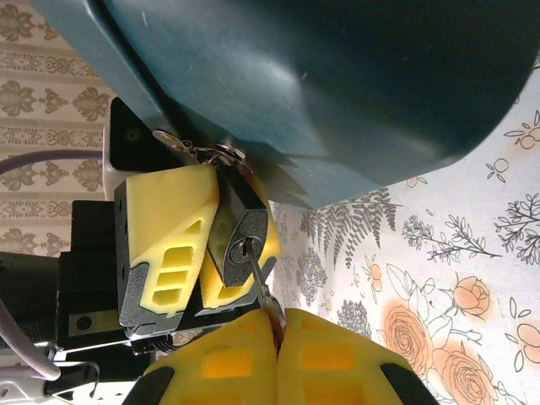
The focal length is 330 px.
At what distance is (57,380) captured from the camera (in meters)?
0.24

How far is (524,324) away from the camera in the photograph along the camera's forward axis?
121 millimetres

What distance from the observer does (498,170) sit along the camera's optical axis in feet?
0.43

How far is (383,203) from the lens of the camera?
0.674 feet

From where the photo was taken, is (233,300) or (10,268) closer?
(233,300)

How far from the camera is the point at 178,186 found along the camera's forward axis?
0.11 meters

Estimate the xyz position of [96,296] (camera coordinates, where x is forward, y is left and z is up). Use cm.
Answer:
(15.2, 8.2, -4.4)

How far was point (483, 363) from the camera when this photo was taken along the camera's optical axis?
0.14 meters

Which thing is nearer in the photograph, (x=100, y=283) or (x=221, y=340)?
(x=221, y=340)

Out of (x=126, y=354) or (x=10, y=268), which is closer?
(x=10, y=268)

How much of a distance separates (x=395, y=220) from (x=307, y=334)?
0.446 ft

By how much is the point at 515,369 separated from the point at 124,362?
0.23 meters

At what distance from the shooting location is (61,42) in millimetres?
642

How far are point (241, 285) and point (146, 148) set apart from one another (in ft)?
0.34

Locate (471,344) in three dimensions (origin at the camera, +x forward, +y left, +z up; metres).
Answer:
(0.143, -0.087, -0.063)

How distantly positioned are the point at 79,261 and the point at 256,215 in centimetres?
10.1

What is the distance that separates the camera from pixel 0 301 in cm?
17.0

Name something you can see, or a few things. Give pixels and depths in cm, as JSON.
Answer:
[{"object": "round screw", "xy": [81, 322], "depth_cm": 14.7}]
